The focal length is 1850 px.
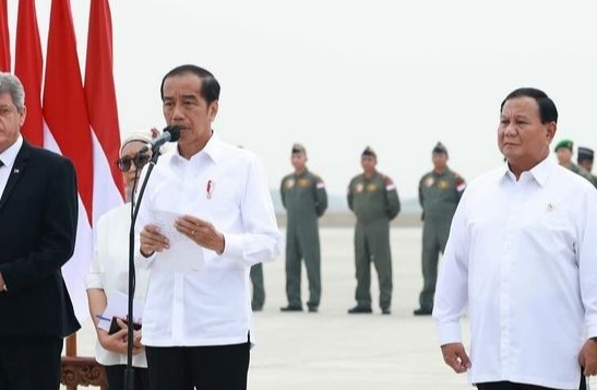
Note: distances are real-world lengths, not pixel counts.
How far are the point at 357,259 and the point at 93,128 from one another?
14276 millimetres

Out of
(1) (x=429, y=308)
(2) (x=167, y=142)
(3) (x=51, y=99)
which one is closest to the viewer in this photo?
(2) (x=167, y=142)

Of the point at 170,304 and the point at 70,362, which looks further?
the point at 70,362

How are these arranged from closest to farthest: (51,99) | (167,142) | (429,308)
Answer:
1. (167,142)
2. (51,99)
3. (429,308)

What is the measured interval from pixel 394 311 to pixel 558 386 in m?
18.1

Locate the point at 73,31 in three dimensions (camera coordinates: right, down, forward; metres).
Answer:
(-1.33, -0.97, 11.09)

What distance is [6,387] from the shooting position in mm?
8057

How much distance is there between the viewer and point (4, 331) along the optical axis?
310 inches

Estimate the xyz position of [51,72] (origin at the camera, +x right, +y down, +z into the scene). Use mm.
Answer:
(-1452, -718, 10995)

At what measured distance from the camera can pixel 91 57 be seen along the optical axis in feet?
36.5

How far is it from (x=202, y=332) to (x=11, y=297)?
121 centimetres

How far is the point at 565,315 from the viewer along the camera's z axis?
7.14 meters

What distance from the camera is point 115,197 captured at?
36.0ft

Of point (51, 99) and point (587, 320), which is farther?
point (51, 99)

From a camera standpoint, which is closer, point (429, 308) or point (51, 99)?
point (51, 99)

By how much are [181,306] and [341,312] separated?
17.9 m

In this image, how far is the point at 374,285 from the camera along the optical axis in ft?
107

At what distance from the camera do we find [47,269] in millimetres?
7800

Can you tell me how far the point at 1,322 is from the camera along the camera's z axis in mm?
7884

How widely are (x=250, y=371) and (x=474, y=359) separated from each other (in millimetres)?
8923

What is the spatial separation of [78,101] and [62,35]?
41 centimetres

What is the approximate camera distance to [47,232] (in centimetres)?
795

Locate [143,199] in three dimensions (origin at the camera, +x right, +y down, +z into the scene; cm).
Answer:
(-61, 2, 733)
